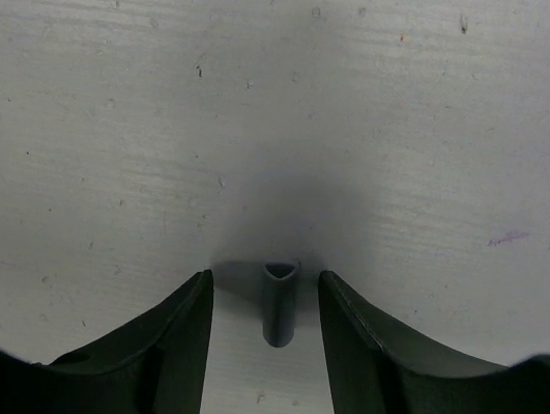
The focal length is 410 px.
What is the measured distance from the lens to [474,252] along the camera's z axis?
0.144 metres

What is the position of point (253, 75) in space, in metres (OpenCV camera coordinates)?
(-0.007, -0.042, 0.128)

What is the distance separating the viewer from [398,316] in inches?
6.11

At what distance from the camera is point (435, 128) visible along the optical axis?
131 mm

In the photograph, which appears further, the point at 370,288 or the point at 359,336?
the point at 370,288

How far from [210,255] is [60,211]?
0.058m

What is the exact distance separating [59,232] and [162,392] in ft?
0.327

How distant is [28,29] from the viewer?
12.8cm

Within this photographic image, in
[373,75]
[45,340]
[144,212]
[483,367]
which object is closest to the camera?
[483,367]

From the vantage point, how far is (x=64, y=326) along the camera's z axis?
6.58 inches

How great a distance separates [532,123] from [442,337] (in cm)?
8.3

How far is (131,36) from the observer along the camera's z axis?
127mm

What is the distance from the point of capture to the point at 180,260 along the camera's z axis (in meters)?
0.153

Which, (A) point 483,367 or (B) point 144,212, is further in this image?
(B) point 144,212

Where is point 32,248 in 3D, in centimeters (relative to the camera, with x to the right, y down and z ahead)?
(-9.4, 1.6, 15.5)

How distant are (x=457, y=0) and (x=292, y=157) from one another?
6.7cm

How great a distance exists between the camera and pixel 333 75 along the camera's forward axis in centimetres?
12.7

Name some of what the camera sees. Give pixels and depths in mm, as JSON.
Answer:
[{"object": "grey cap", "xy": [278, 311], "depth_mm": 149}]
